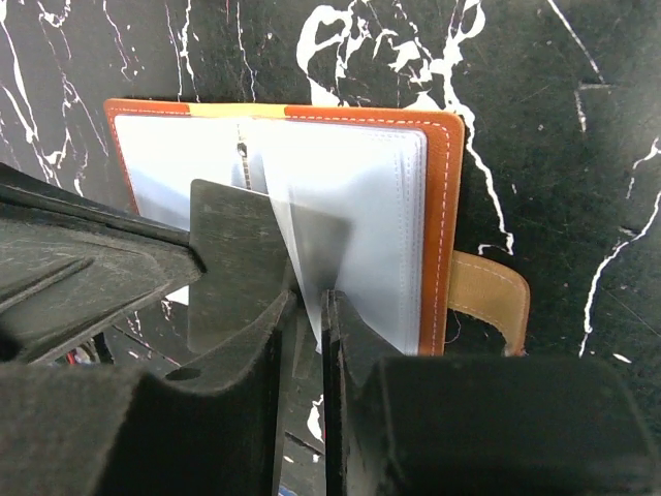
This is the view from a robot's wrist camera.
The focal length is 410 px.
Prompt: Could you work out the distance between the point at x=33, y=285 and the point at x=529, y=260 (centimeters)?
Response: I'd say 15.4 centimeters.

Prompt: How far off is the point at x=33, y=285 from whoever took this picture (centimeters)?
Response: I'd estimate 12.9 centimeters.

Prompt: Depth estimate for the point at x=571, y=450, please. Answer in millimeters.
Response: 30 millimeters from the camera.

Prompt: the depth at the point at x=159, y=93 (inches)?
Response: It's about 6.5 inches away.

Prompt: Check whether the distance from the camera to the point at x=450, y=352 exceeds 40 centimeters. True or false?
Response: False

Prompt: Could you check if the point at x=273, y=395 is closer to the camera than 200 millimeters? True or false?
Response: True

